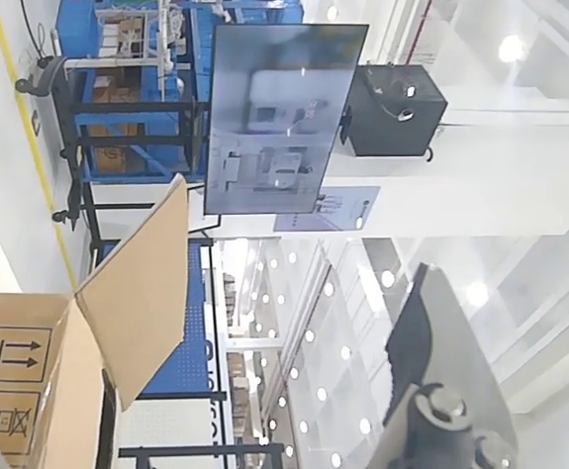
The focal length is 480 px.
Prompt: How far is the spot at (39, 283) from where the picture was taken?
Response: Maybe 8 feet.

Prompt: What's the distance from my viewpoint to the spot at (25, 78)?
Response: 8 feet.

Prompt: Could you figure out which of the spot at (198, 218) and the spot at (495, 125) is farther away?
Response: Looks like the spot at (495, 125).

